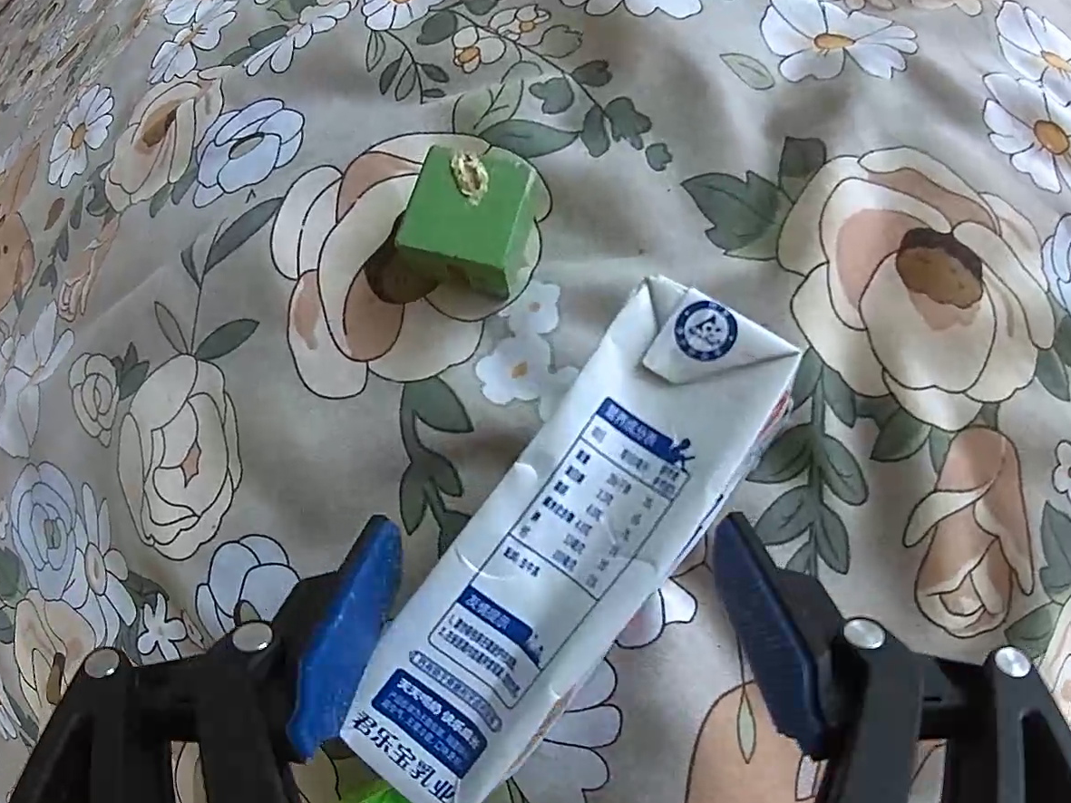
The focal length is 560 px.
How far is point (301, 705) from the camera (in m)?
0.065
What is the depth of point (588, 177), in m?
0.156
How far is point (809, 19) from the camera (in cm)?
15.7
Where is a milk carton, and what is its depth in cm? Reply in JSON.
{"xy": [561, 548], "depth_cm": 9.8}
